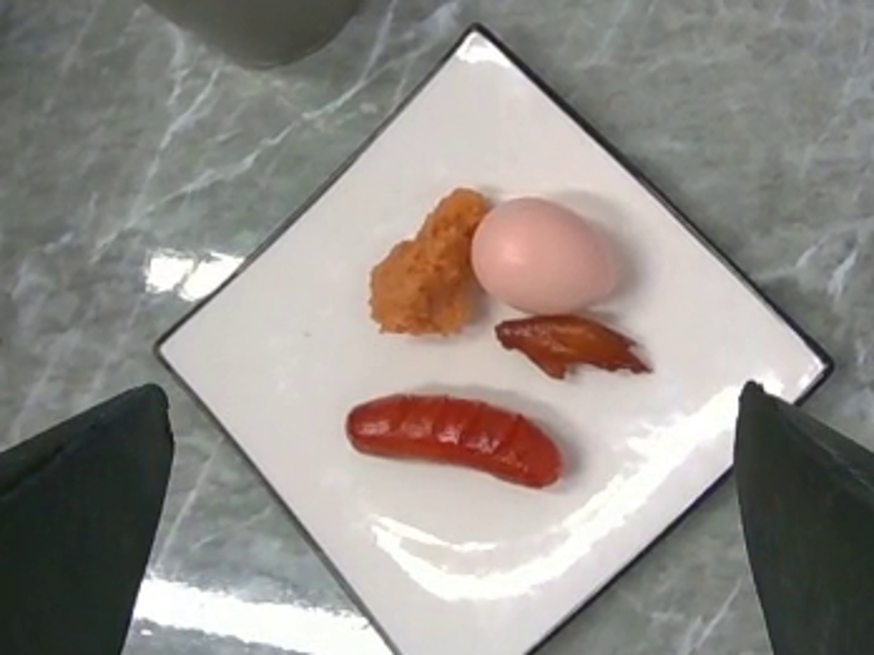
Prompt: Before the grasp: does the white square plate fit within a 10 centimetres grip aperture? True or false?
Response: false

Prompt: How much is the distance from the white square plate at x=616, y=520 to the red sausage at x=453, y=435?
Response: 7.6 centimetres

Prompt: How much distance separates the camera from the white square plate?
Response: 40.5 centimetres

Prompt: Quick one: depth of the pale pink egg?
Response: 39.4 centimetres

